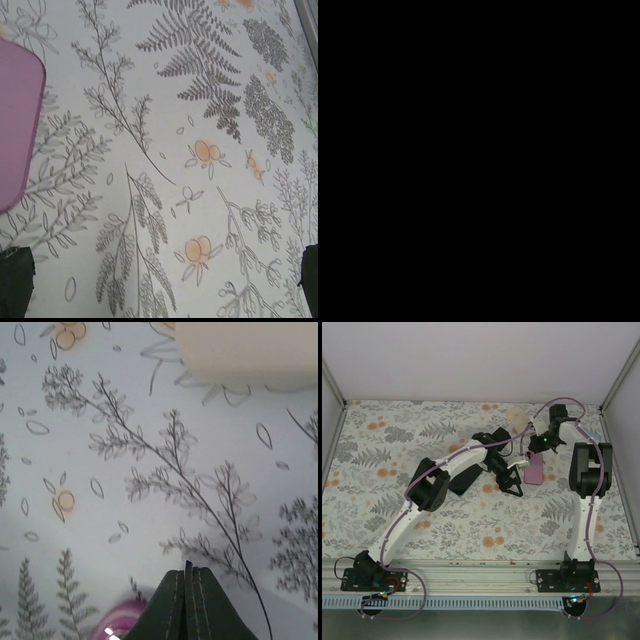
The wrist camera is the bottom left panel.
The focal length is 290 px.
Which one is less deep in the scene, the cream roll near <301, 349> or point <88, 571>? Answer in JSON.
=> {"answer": "cream roll near <301, 349>"}
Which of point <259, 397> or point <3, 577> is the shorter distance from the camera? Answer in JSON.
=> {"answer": "point <259, 397>"}
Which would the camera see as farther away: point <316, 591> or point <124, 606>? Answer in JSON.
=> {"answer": "point <124, 606>"}
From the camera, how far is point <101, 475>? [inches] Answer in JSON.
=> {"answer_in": 4.3}
